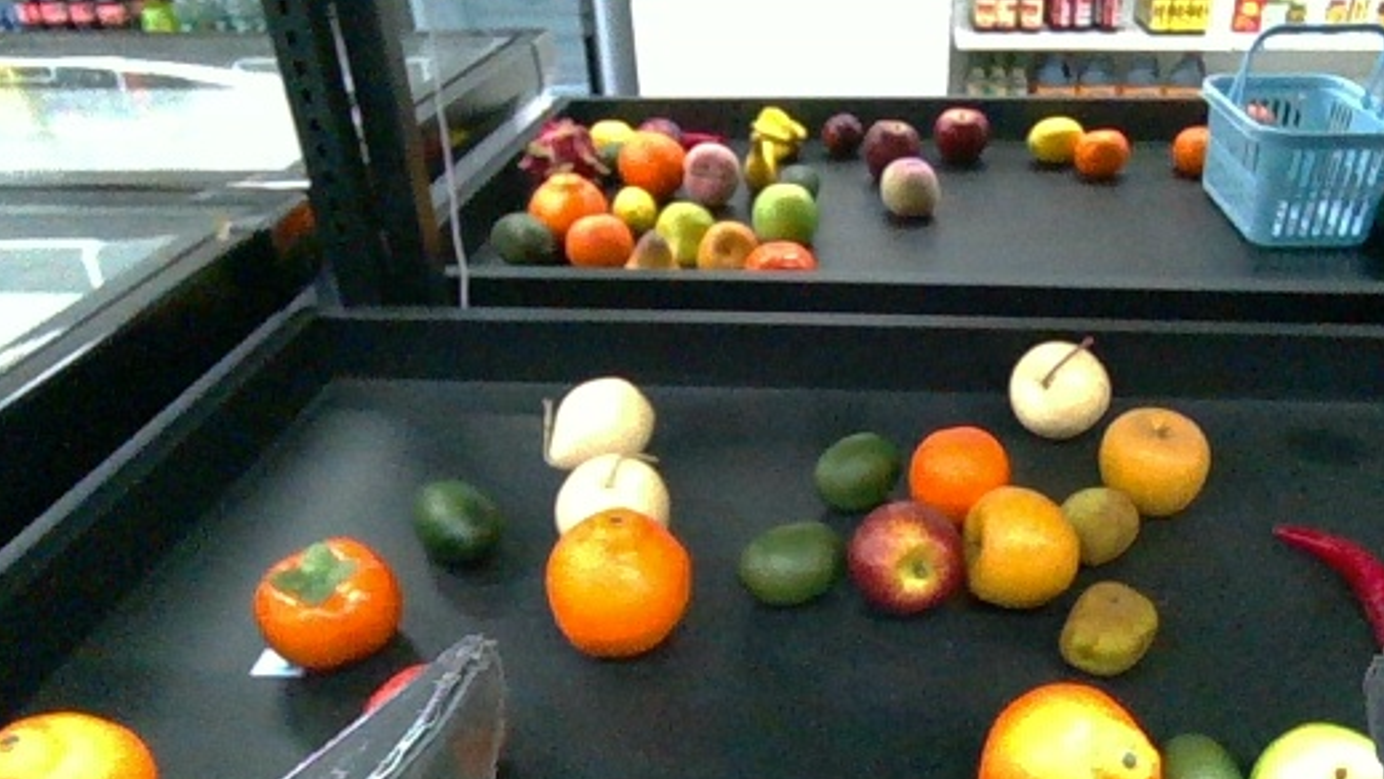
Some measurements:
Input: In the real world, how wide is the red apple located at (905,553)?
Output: Roughly 8.1 cm
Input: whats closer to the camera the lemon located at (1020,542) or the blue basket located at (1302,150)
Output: The lemon
